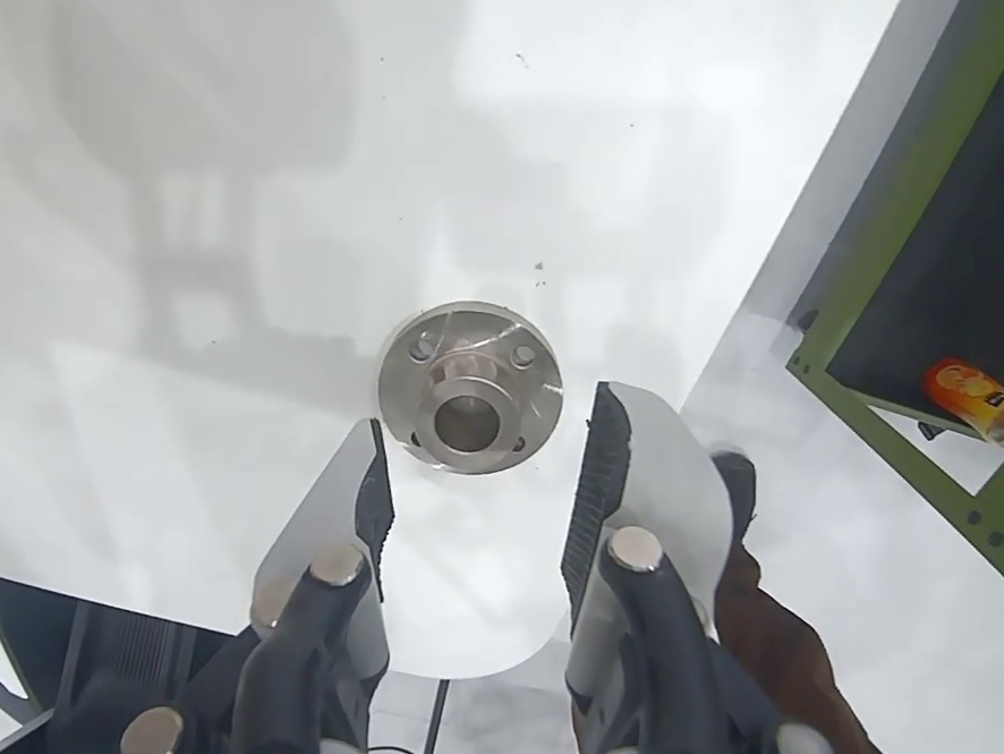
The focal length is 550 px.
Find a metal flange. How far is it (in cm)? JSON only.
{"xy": [469, 388], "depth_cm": 15.1}
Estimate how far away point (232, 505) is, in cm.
20.3
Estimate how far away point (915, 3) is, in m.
0.577
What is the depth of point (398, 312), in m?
0.161
